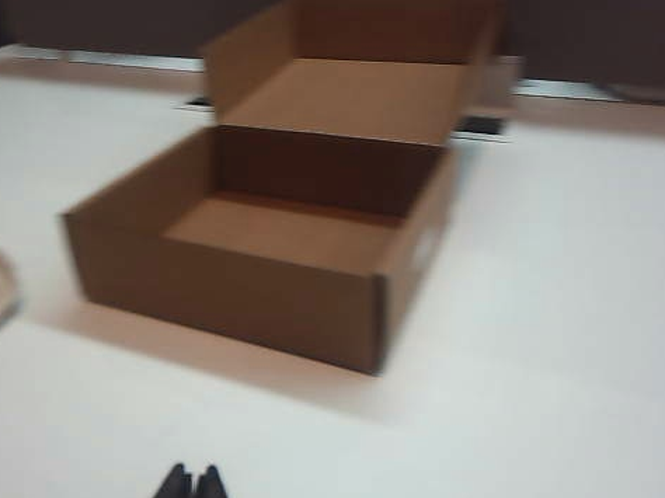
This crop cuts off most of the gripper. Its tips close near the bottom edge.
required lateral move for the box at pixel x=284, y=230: Right.
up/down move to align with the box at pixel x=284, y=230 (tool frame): Down by 0.16 metres.
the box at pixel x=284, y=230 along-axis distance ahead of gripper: 0.36 metres.
